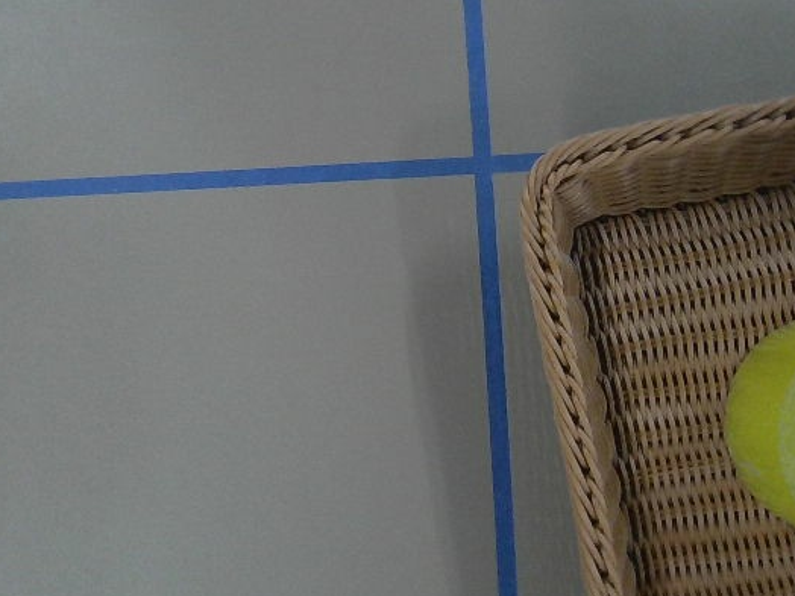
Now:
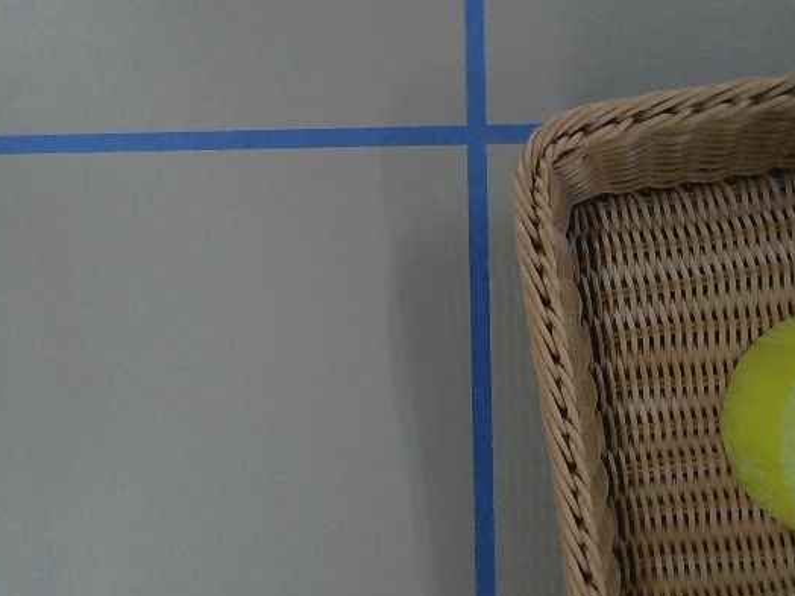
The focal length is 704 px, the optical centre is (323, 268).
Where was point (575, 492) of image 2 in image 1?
[590, 494]
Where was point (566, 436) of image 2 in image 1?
[579, 441]
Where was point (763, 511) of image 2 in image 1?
[768, 511]
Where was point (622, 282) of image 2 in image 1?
[625, 298]
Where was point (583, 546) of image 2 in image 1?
[599, 545]
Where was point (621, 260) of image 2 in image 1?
[623, 276]
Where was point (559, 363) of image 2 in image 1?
[569, 374]
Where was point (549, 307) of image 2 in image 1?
[558, 321]
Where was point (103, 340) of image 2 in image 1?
[139, 367]
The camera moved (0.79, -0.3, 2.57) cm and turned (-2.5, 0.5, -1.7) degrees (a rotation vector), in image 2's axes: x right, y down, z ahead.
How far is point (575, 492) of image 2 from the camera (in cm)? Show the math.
Match in image 1: (590, 494)
Lens distortion: small
With the camera's turn undone = (590, 494) rotated by (2.5, -0.5, 1.7) degrees = (573, 467)
Shift in y = 467 − 492 = -25 px
Pixels from centre = 467 − 268 = 199 px
Depth = (focal length × move down − pixels from centre × move ahead) / shift = (704 × (-0.3) − 199 × 2.57) / (-25) = (-211.2 − 511.43) / (-25) = -722.63 / (-25) = 28.9 cm
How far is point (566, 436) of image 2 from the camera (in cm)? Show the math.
Match in image 1: (579, 441)
Lens distortion: small
With the camera's turn undone = (579, 441) rotated by (2.5, -0.5, 1.7) degrees = (565, 416)
Shift in y = 416 − 436 = -20 px
Pixels from centre = 416 − 268 = 148 px
Depth = (focal length × move down − pixels from centre × move ahead) / shift = (704 × (-0.3) − 148 × 2.57) / (-20) = (-211.2 − 380.36) / (-20) = -591.56 / (-20) = 29.6 cm
